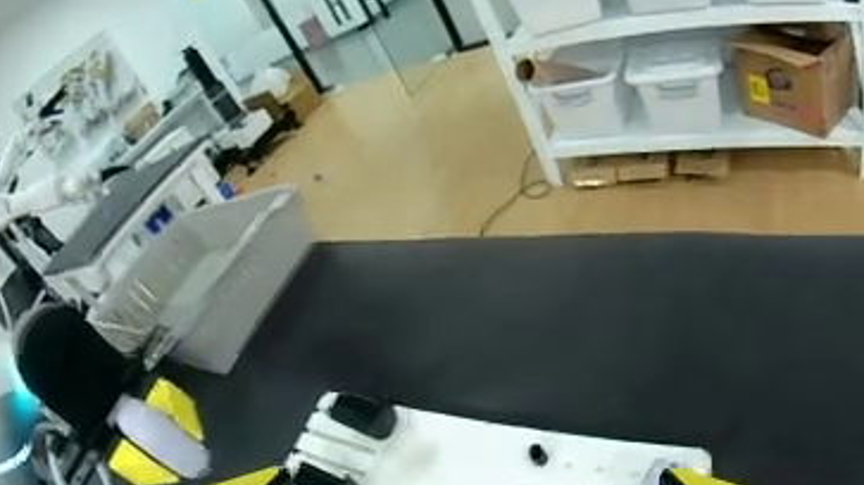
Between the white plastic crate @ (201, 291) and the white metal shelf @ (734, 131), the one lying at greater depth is the white metal shelf.
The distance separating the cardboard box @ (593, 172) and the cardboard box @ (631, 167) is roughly 14 centimeters.
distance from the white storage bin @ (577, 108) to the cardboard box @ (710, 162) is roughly 48 centimeters
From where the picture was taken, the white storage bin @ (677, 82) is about 132 centimeters away.
